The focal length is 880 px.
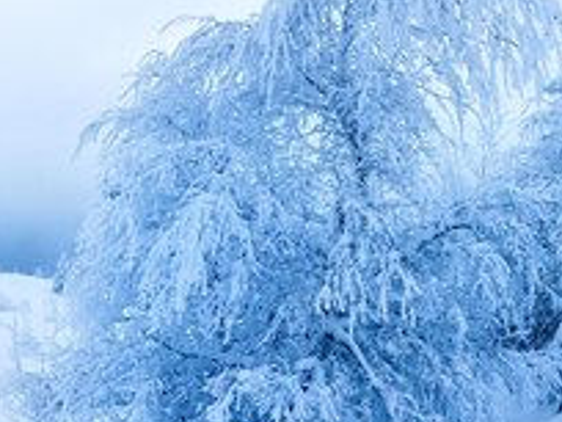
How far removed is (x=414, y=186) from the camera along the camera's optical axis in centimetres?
939

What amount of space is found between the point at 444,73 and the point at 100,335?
447cm

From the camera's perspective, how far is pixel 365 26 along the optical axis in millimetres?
8846

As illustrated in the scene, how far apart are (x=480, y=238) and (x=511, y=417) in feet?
9.97

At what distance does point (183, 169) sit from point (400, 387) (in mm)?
3176

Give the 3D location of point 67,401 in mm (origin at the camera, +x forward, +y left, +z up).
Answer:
(8809, 2131, -1897)

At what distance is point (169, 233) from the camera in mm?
8136

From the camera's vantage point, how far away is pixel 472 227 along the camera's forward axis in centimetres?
945

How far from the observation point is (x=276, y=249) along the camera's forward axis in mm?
8910

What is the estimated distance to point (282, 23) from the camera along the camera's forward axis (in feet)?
28.8

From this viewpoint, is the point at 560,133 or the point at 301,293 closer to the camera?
the point at 301,293

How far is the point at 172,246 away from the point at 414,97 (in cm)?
305

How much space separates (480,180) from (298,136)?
2.10 meters

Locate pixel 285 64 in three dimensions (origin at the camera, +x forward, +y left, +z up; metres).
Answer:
(8.99, -0.04, 1.49)

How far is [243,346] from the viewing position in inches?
356

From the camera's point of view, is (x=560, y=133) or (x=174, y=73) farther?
(x=560, y=133)

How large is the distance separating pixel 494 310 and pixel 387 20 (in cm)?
325

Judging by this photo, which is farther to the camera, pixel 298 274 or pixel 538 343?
pixel 538 343

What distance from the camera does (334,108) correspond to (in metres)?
9.37

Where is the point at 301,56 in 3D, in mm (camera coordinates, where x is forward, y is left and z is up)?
(9278, -217, 1622)

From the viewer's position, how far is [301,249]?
29.8 feet
